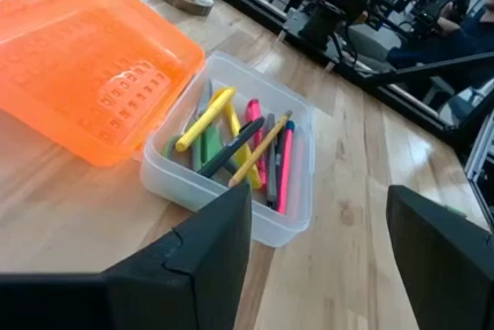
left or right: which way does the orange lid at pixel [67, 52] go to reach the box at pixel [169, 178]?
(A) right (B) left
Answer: A
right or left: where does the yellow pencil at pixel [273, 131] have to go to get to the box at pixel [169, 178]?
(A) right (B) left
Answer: B
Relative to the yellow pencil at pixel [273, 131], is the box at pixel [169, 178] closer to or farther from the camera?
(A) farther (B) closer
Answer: B
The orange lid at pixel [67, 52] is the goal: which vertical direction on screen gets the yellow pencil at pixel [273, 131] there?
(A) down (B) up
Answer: B
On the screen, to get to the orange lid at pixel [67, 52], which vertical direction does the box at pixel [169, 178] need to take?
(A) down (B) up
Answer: B
